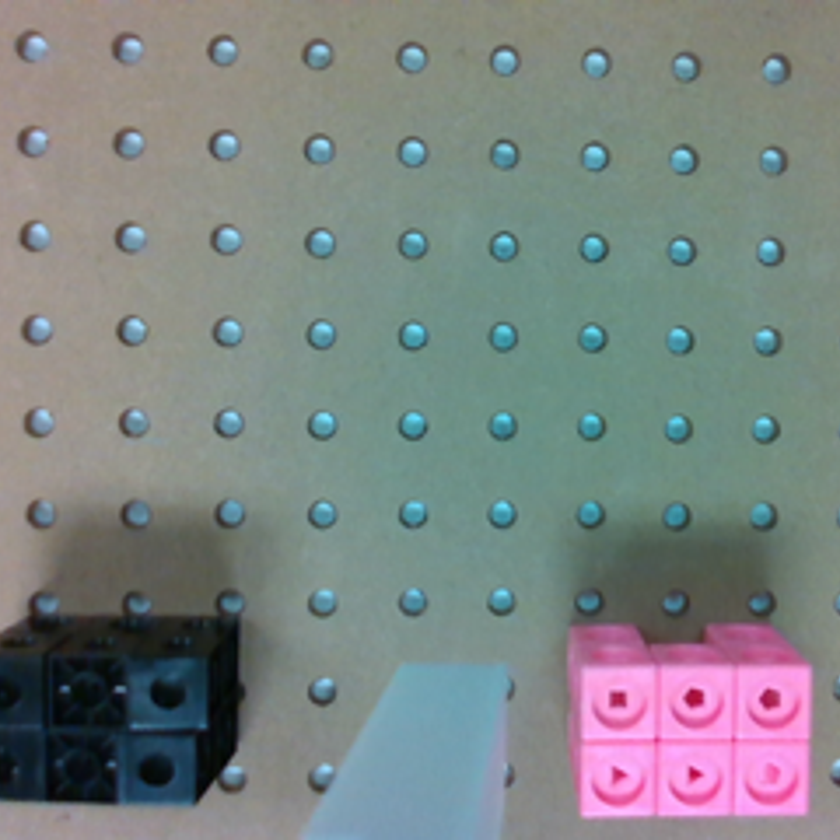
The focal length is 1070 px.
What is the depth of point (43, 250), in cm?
29.4
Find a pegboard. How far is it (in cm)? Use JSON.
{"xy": [348, 264], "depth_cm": 29.9}
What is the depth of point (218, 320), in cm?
29.8
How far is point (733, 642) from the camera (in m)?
0.296
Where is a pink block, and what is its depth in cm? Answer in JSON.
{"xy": [694, 673], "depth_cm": 27.2}
